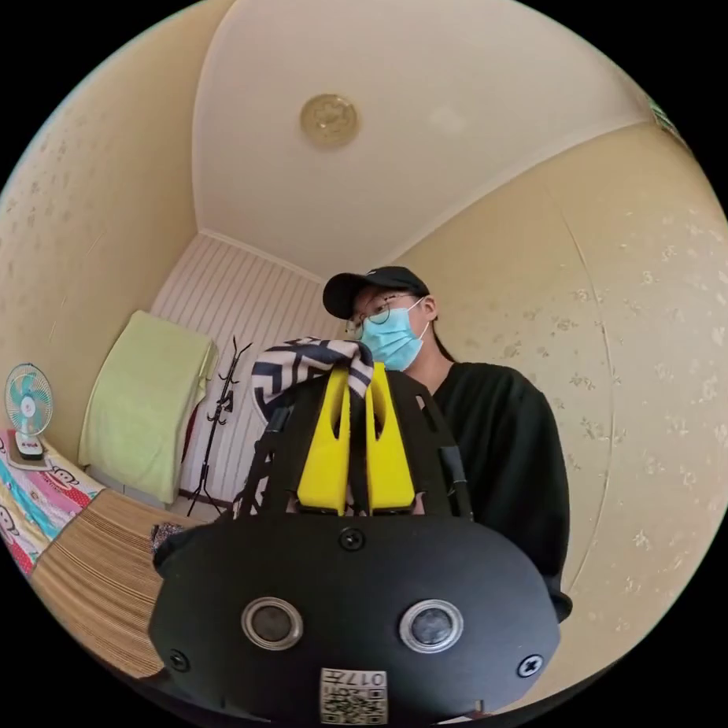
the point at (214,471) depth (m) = 1.8
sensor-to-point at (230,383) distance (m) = 2.2
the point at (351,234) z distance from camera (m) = 2.2
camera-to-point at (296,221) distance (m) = 2.1
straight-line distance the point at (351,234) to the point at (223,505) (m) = 3.2
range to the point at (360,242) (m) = 2.3
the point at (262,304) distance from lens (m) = 2.6
